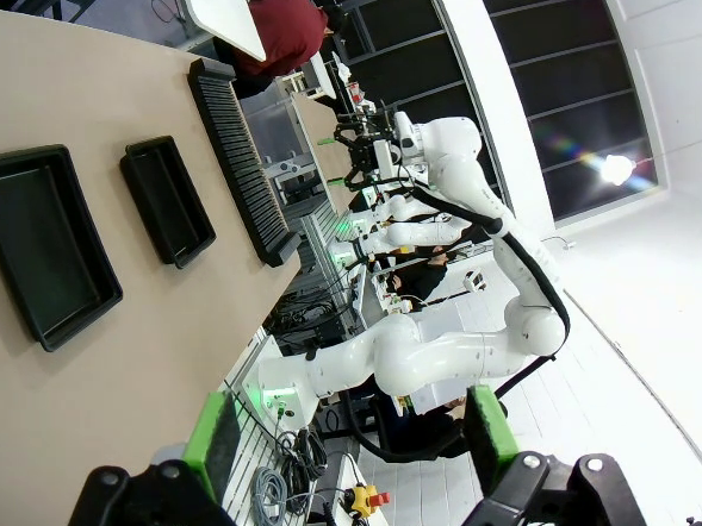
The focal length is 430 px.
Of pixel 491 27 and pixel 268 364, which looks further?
pixel 491 27

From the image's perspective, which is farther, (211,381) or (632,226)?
(632,226)

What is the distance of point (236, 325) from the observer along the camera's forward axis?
73.1 centimetres

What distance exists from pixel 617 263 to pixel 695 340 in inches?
61.13

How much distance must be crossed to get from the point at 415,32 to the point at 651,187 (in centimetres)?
376.0

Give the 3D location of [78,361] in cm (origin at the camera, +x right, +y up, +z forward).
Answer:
(-28.2, -10.1, 37.4)

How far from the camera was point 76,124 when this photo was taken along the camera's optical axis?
0.45 meters

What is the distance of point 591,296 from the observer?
3.73 metres

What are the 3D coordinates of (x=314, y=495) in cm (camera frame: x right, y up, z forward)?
(-10.1, -63.7, 105.7)

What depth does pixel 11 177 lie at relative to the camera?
334 mm

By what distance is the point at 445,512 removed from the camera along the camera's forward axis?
238.2cm

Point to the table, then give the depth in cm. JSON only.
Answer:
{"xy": [115, 365], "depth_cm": 42.5}

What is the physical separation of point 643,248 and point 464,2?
3548 millimetres

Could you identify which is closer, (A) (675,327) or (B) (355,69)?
(A) (675,327)

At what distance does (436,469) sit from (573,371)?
1.34 meters

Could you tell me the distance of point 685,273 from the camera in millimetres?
3159

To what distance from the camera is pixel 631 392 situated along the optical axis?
2.54m

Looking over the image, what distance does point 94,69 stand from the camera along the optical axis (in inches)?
19.93
